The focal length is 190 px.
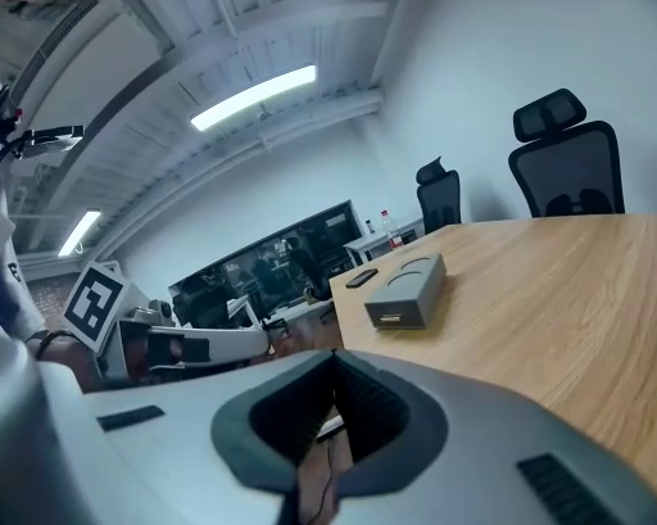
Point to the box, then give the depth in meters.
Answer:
[406,290], 0.372 meters

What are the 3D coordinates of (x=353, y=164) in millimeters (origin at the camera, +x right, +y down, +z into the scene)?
(379, -1490, 2752)

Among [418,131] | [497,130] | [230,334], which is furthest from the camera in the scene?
[418,131]

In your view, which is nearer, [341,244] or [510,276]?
[510,276]

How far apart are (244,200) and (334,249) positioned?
160.6cm

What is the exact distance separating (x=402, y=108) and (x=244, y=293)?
3533mm

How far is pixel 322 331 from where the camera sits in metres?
2.23

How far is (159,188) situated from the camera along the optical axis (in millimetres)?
2145

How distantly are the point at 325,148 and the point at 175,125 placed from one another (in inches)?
82.00

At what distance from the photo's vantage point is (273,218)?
9.410 ft

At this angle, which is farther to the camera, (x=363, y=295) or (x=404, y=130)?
(x=404, y=130)

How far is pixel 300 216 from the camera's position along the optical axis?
2875 mm

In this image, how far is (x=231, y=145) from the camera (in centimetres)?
210.7

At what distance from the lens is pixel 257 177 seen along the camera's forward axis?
2.75 m

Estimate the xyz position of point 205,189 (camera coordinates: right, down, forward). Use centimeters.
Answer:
(-199.2, -117.2, 273.8)

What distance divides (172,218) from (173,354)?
378.1 cm

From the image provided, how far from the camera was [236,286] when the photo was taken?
3.10 meters

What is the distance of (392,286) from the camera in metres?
0.42
